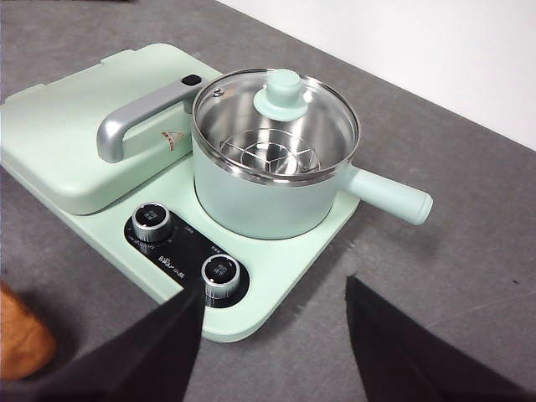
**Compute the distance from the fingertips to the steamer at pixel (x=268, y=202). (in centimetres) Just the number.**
20.2

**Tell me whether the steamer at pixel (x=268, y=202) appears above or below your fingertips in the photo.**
above

